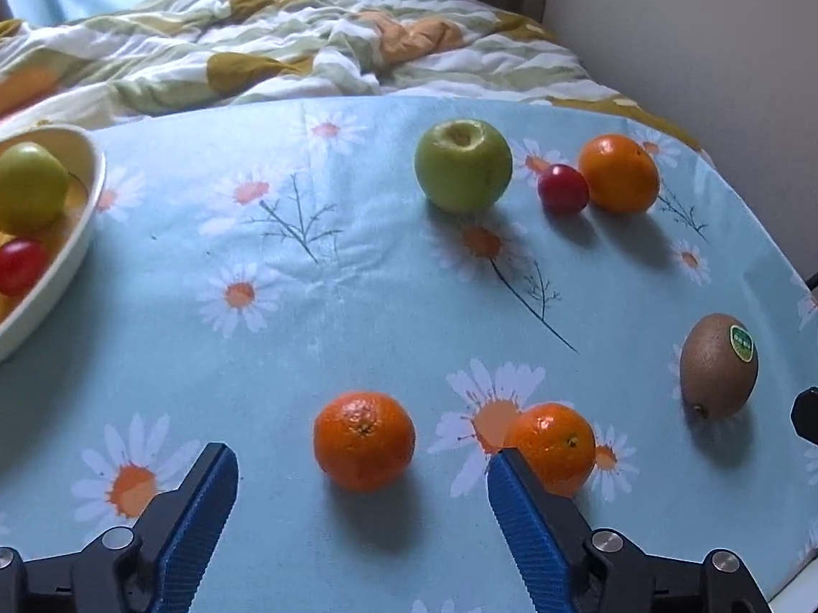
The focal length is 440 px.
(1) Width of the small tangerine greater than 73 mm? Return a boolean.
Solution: false
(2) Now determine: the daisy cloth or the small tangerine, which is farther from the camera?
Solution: daisy cloth
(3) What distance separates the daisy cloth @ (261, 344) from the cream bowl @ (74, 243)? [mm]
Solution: 102
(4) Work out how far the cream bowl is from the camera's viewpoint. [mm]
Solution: 170
